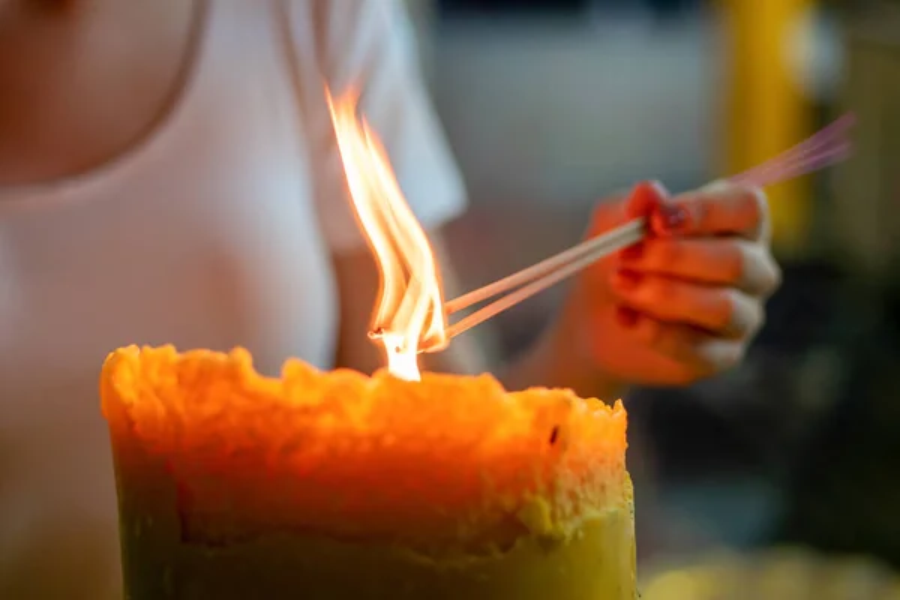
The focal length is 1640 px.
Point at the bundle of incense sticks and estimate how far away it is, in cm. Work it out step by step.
Location: (638, 231)
Edges: (422, 348), (851, 126)
Size in pixels = √((851 − 422)² + (348 − 126)²) = 483 px
Real size ≈ 24.0 cm
Distance from the camera = focal length × real size ÷ size in pixels = 1640 × 24.0 ÷ 483 = 81.5 cm
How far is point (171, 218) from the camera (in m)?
0.964
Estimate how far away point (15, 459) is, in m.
0.906
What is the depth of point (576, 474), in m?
0.636
